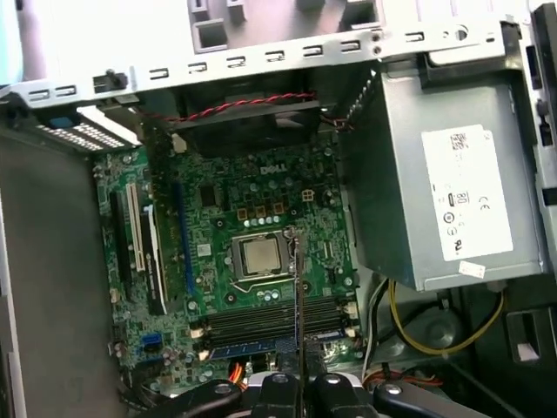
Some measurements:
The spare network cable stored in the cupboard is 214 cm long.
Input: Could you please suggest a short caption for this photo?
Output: Inside an open desktop computer
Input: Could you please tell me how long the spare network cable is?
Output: The spare network cable is 214 cm long.
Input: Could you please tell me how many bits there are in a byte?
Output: Eight bits
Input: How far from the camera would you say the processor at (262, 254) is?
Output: Approximately 34.0 cm.
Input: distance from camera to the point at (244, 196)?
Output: Approximately 34.8 cm.
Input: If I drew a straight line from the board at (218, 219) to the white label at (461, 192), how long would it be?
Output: Approximately 22.0 cm.
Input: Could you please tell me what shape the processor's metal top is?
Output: Roughly square
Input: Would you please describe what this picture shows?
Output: A black gripper reaches into an open computer case that holds a green Dell motherboard with an exposed processor, next to a grey metal power supply.
